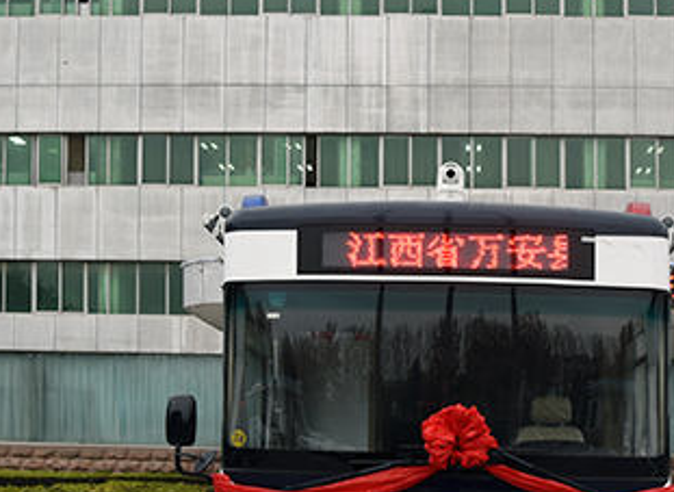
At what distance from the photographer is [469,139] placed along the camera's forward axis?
104 ft

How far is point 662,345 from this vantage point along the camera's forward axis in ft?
24.8

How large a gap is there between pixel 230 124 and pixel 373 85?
3650mm

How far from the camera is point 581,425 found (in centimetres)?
728

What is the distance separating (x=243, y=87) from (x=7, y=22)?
618 centimetres

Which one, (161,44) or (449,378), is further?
(161,44)

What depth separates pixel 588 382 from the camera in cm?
734

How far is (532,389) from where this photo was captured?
24.0 feet

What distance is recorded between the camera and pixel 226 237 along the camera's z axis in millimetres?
7985

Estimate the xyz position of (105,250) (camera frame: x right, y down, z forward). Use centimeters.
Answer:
(-568, 13, 3245)

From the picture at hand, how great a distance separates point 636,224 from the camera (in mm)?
7701

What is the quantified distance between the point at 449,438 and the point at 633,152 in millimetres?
25325

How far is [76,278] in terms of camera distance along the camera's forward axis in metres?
32.6

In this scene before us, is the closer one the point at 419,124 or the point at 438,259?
the point at 438,259

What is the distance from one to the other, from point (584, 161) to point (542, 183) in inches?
44.9

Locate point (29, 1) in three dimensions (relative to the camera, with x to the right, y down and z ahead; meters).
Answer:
(-7.63, -6.08, 33.43)

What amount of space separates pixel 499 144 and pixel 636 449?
24.7 m

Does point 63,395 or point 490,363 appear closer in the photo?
point 490,363

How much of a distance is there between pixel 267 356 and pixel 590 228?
205cm

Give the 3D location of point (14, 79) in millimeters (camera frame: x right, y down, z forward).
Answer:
(-7963, -4109, 33157)

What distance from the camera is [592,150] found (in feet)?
103
